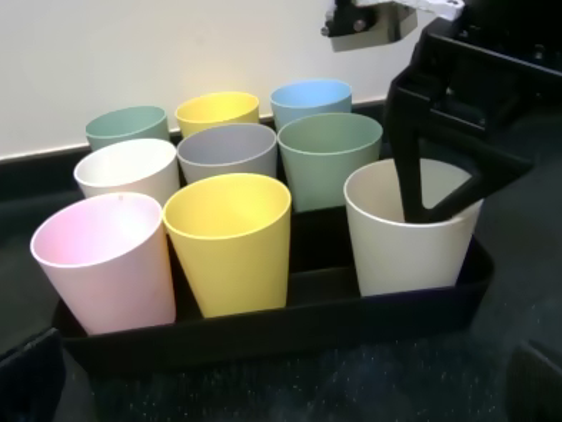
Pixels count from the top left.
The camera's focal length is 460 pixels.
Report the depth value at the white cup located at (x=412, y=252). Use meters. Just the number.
0.258
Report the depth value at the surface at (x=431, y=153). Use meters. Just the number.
0.211
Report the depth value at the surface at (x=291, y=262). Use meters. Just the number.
0.356
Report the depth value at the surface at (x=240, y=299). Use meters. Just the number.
0.276
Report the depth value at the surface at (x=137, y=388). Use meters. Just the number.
0.278
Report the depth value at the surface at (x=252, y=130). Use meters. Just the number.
0.397
